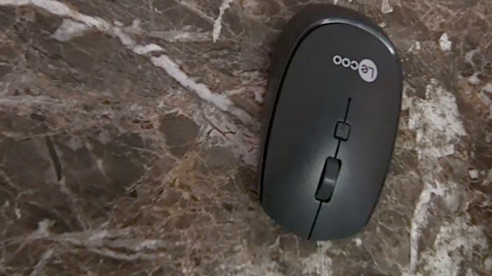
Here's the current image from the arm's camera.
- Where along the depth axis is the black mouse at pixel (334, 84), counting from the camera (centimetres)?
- The black mouse at pixel (334, 84) sits about 19.2 centimetres away.
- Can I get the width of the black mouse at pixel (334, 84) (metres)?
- Around 0.055 metres across.
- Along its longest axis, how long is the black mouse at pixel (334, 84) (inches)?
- That's around 3.6 inches.
